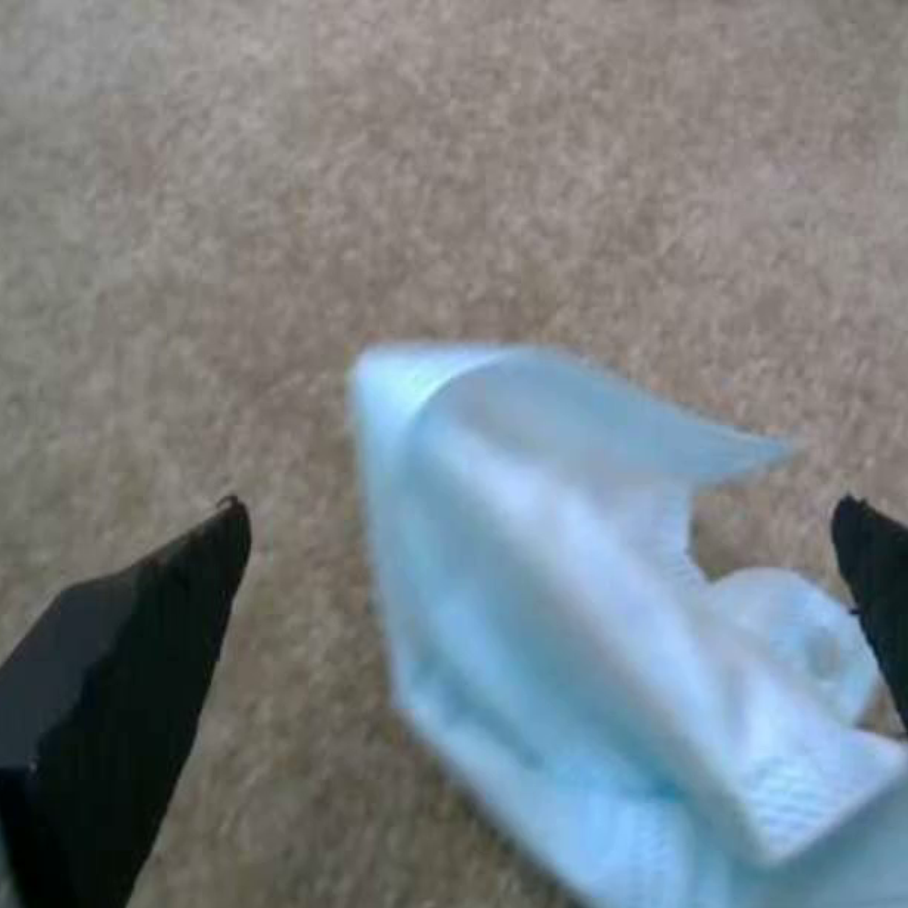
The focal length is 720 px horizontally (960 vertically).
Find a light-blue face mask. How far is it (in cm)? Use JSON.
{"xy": [645, 718], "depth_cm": 10.0}
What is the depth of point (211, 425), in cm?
17.6
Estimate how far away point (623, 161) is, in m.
0.24
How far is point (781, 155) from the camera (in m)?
0.25
